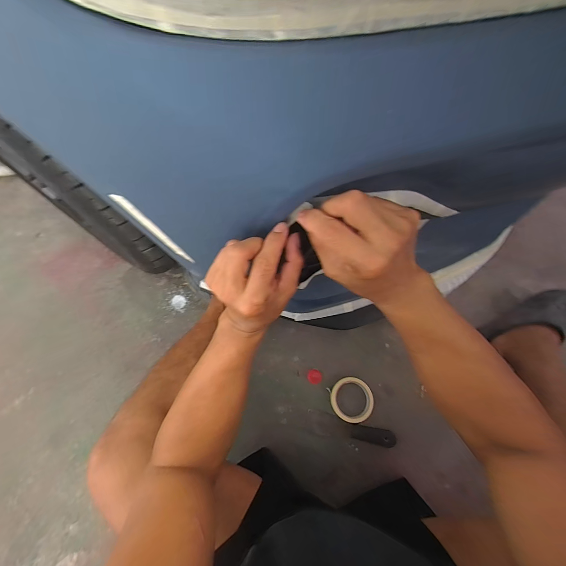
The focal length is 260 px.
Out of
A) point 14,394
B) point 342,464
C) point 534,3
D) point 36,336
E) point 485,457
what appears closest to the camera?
point 534,3

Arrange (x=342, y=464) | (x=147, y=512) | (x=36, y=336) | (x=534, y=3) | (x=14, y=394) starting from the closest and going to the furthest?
(x=534, y=3) → (x=147, y=512) → (x=342, y=464) → (x=14, y=394) → (x=36, y=336)

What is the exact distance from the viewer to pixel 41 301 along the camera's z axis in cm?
76.2

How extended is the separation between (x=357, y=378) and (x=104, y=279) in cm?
78.7

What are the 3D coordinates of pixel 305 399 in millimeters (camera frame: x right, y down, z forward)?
(56, 287, 638)

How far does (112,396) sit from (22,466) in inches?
8.74

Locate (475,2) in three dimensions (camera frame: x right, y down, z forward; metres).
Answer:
(0.124, -0.181, 0.168)

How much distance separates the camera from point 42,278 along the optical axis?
2.610ft

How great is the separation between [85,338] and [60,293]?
0.179 meters

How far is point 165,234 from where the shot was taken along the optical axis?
0.347m

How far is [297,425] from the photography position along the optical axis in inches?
24.39

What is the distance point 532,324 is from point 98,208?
0.929m

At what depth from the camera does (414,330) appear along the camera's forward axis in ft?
0.881

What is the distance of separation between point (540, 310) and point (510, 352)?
0.142 m

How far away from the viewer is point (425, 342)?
0.881ft

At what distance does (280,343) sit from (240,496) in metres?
0.342

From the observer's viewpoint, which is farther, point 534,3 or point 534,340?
point 534,340

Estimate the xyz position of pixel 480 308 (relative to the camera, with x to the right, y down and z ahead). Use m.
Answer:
(0.582, 0.075, 0.763)

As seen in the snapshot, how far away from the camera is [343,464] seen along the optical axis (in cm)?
58.4

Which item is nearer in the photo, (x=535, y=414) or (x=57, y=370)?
(x=535, y=414)

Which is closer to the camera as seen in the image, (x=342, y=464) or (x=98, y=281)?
(x=342, y=464)

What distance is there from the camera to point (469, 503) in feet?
1.835

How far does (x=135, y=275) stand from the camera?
0.780 m
